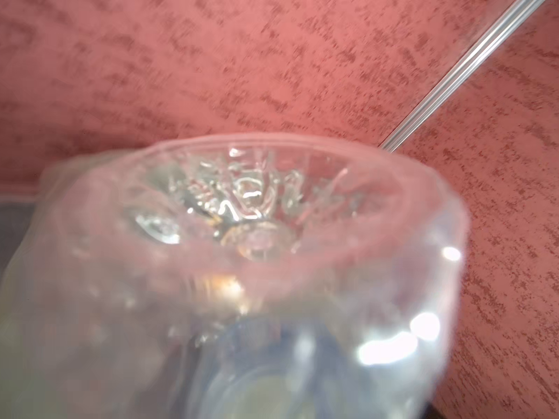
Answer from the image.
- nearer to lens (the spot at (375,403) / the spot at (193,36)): the spot at (375,403)
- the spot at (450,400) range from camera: 62.5 centimeters
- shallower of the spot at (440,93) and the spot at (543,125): the spot at (543,125)
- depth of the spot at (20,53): 29.0 centimeters
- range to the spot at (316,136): 61.1 centimeters
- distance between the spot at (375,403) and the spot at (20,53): 47.8 centimeters
